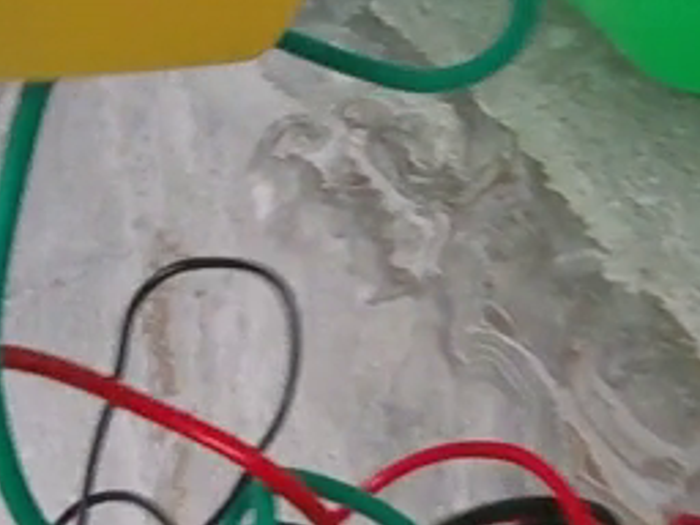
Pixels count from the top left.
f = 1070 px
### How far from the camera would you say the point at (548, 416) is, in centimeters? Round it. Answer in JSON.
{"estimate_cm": 28}

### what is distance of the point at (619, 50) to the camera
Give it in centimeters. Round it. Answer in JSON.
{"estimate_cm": 32}

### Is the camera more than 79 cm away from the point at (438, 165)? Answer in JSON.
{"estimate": false}

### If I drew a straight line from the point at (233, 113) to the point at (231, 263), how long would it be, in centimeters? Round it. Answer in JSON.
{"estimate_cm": 7}

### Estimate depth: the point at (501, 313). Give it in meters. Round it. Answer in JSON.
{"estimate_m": 0.30}

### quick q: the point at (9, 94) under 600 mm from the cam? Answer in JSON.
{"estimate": true}

